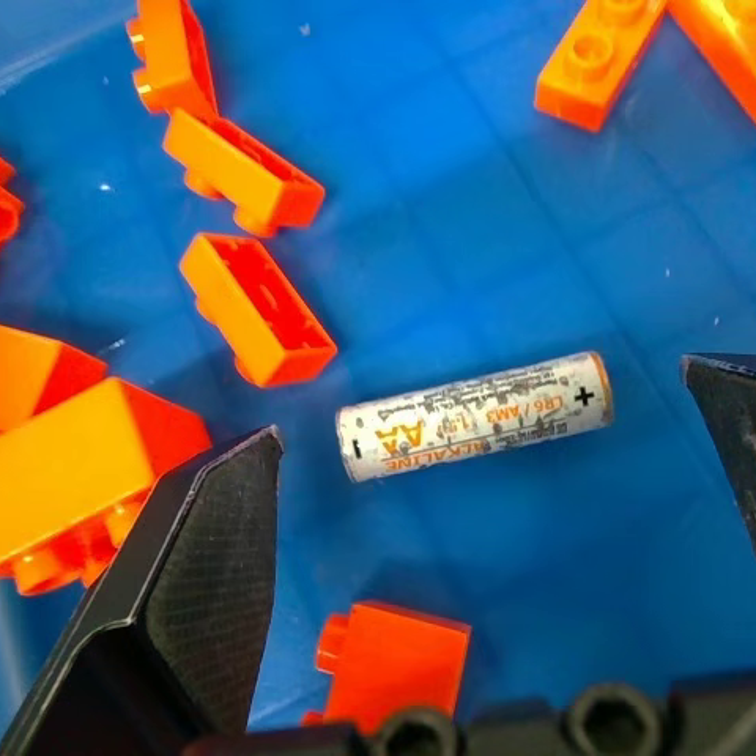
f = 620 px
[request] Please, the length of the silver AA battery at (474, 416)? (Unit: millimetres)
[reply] ~47 millimetres.
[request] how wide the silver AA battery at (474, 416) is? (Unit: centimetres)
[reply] ~1.3 centimetres.
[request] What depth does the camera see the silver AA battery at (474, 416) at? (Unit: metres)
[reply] ~0.107 metres.
